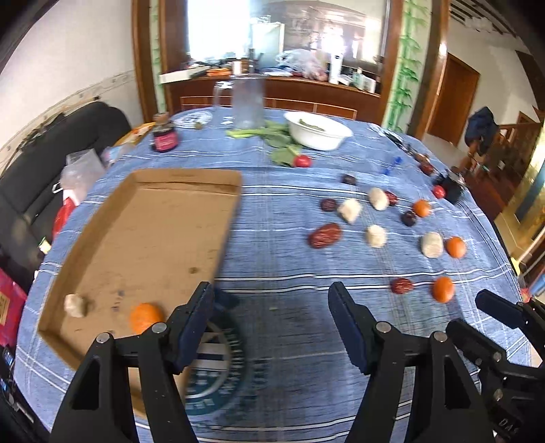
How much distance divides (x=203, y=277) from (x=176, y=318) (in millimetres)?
141

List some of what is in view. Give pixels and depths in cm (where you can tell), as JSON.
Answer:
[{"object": "blue striped tablecloth", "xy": [272, 238], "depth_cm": 25.8}, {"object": "white bowl", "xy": [318, 129]}]

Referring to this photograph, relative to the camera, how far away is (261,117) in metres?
0.450

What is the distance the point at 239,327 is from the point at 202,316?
104 mm

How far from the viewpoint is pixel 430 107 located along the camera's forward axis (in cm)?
68.3

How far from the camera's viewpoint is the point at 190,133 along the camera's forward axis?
1.553 ft

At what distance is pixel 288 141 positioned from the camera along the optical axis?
41.6 cm

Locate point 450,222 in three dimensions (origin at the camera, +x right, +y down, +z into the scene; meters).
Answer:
(0.340, -0.014, 0.291)

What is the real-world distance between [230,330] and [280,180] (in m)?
0.237

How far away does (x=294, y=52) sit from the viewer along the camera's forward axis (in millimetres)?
754

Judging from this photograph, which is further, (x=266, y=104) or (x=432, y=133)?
(x=432, y=133)

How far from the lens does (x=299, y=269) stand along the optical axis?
0.747 ft

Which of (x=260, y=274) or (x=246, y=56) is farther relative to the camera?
(x=246, y=56)

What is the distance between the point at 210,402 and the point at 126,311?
0.129 m

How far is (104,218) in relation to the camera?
0.788ft

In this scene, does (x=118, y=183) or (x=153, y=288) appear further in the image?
(x=118, y=183)

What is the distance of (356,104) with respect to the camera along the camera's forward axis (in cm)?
81.4

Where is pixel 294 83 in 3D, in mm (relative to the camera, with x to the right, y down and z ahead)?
(108, -675, 793)
